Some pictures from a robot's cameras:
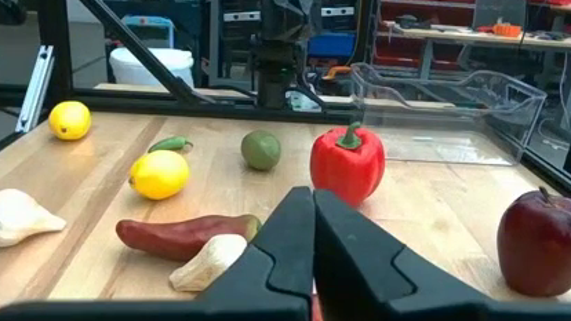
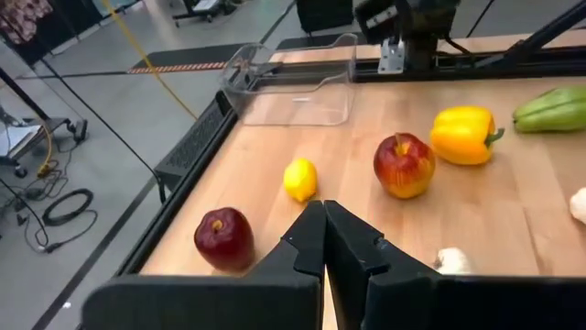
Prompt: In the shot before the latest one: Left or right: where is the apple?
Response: Right.

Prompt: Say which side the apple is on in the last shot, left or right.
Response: Right.

